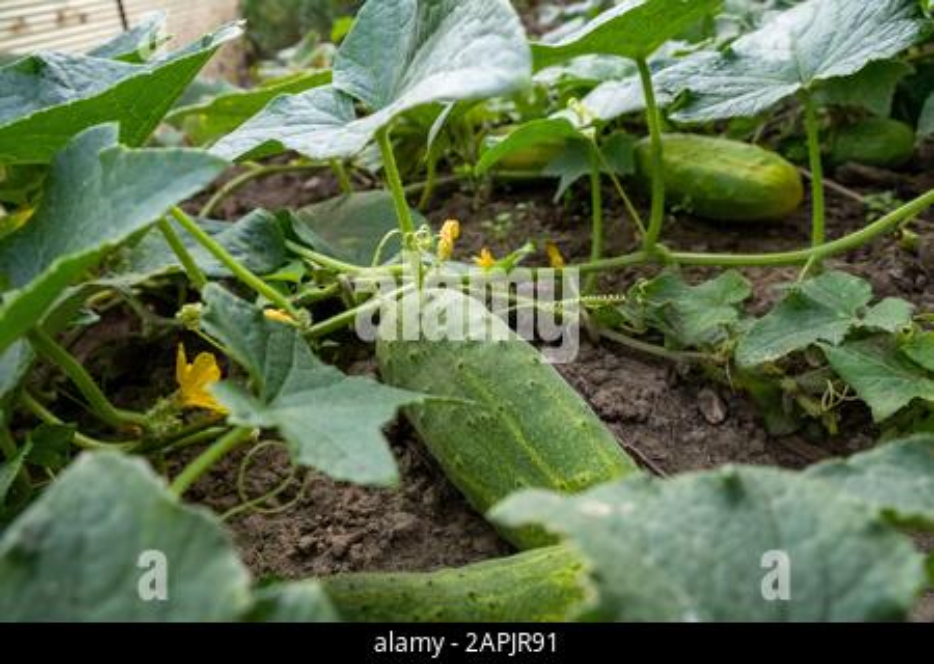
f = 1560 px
farther object (the large green leaf at 729,546 | the yellow flower at 198,380)	yellow flower
foreground pick, the plant stalk at 654,156 vs the cucumber at 470,592	cucumber
point 150,445 depth (from camera) (inches)	31.7
point 762,65 distance to camera (inches)	34.8
